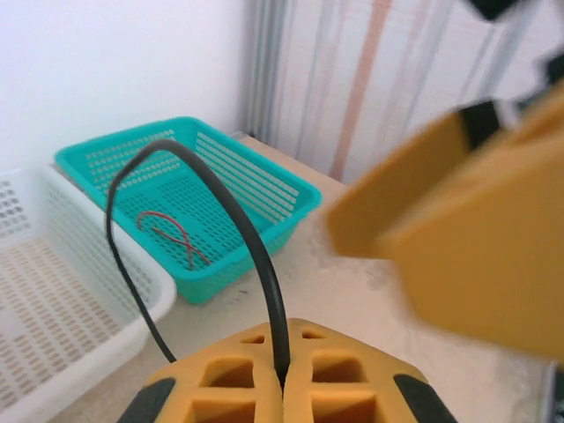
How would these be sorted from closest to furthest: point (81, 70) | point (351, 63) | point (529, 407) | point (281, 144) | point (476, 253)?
point (476, 253) < point (529, 407) < point (81, 70) < point (351, 63) < point (281, 144)

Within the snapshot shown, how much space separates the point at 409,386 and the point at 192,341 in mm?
408

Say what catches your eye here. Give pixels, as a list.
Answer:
- black cable (225,198)
- red cable (188,244)

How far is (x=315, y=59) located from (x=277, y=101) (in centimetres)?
15.3

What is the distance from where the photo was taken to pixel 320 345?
75mm

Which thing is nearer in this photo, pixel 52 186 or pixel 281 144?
pixel 52 186

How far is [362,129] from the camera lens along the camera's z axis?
2.455ft

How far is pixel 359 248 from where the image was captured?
0.118 metres

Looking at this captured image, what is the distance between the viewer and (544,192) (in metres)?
0.039

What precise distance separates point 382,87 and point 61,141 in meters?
0.614

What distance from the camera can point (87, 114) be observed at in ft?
2.030

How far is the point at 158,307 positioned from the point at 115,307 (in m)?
0.136

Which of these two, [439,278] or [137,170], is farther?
[137,170]

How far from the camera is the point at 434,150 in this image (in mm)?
119

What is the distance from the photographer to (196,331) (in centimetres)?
43.3

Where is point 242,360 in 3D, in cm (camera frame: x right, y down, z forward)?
(-0.7, 3.2, 7.1)

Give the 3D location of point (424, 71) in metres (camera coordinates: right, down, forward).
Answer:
(0.267, -0.252, 0.625)

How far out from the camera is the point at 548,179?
3.8 centimetres
